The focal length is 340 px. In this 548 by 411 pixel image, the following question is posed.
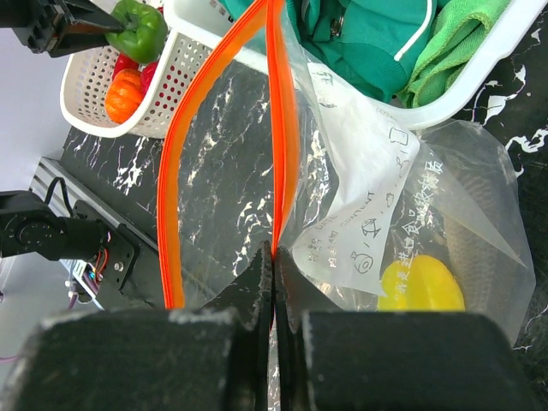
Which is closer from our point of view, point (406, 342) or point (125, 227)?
point (406, 342)

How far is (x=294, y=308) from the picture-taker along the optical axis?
80mm

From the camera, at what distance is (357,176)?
0.522 feet

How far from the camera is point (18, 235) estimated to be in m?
0.40

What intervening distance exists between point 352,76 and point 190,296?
311mm

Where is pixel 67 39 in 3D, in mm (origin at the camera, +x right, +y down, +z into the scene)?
(-261, -210, 411)

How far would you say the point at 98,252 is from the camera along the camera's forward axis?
507 millimetres

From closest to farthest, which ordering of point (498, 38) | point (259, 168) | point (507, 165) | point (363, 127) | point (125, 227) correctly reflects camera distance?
point (363, 127)
point (498, 38)
point (507, 165)
point (259, 168)
point (125, 227)

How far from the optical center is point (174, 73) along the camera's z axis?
40.7cm

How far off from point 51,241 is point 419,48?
479mm

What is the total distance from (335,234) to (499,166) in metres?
0.19

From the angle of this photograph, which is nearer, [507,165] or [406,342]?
[406,342]

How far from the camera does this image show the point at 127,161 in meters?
0.54

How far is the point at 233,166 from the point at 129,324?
390 millimetres

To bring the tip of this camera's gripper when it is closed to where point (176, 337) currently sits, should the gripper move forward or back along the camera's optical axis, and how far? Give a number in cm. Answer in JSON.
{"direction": "back", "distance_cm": 11.6}

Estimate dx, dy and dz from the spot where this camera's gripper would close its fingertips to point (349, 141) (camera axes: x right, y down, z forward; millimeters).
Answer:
(37, -52, 12)

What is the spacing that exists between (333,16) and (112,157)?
0.43 metres

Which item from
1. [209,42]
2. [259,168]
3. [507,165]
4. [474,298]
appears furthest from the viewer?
[259,168]

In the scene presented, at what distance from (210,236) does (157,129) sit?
16.3 cm

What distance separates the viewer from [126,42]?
42.8 centimetres

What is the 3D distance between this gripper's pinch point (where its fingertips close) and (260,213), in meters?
0.23

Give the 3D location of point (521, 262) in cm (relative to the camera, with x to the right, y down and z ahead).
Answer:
(18.0, 3.9, 24.4)

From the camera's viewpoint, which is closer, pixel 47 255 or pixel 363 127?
pixel 363 127

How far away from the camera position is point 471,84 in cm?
19.3

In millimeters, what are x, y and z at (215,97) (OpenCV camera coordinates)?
(-84, -152, 454)

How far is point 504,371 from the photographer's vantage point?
0.03 m

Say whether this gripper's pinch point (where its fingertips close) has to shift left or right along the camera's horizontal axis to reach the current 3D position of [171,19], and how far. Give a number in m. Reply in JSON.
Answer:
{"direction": "left", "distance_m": 0.113}
